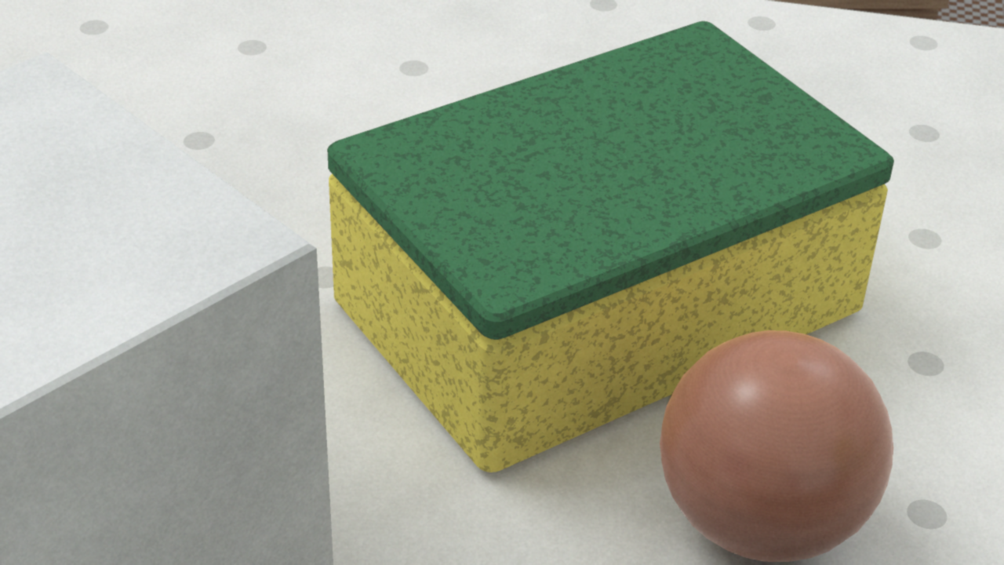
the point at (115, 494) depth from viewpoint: 23 centimeters
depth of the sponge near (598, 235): 31 centimeters
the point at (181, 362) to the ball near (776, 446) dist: 10 centimeters
